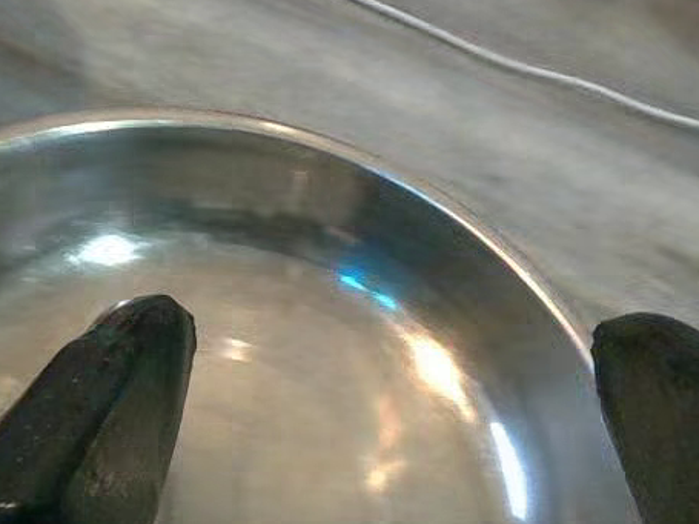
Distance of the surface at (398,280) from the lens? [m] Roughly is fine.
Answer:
0.16
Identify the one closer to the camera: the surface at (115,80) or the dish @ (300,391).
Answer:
dish @ (300,391)
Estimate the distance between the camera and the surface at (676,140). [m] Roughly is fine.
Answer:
0.27
